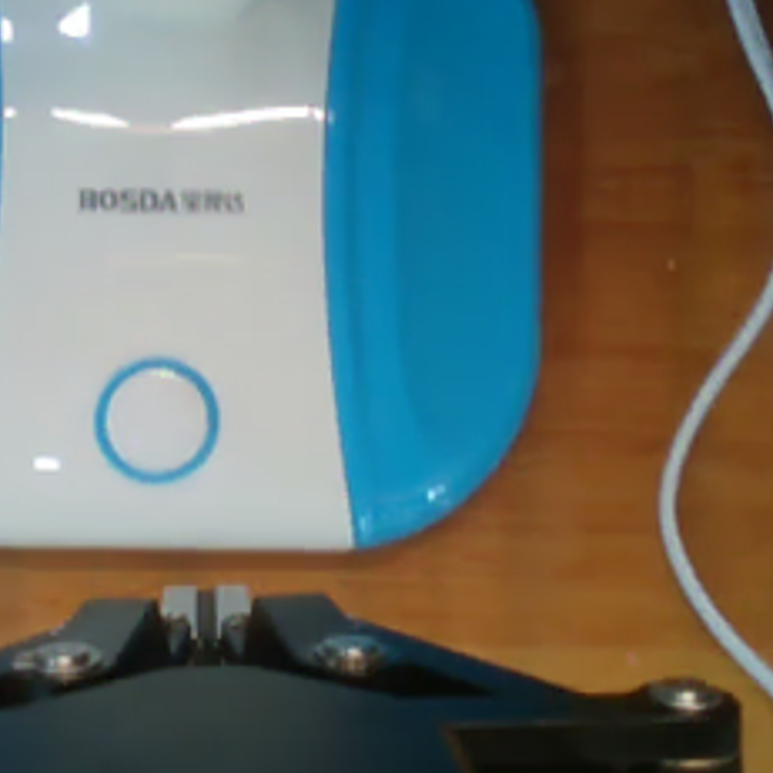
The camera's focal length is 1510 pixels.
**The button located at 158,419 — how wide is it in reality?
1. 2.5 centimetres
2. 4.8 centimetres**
1

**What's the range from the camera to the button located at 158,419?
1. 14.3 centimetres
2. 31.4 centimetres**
2

